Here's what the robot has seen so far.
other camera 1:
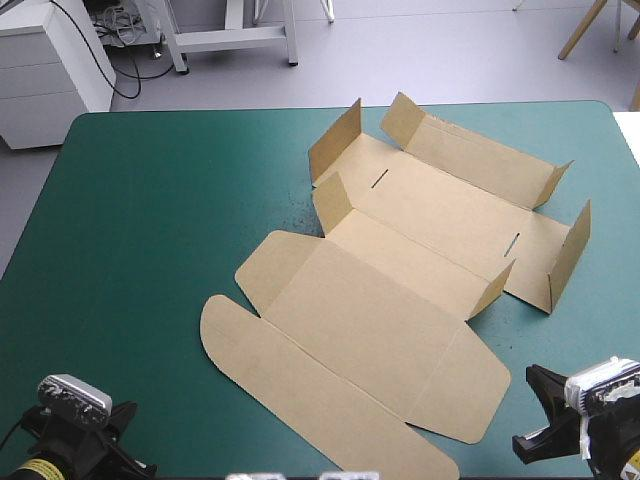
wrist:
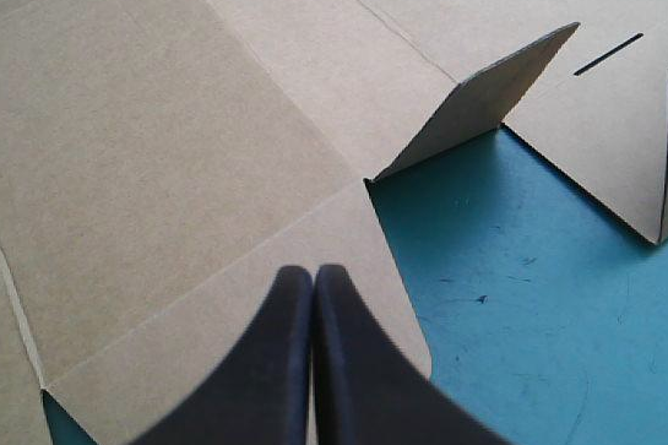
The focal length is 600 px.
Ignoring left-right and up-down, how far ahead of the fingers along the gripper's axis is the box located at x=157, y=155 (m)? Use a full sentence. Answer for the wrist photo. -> In the gripper's forward direction, the gap from the tips to the box located at x=157, y=155 measures 0.224 m.
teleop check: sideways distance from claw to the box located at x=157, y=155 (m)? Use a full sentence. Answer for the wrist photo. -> Measured left/right from the fingertips, the box located at x=157, y=155 sits 0.086 m left.
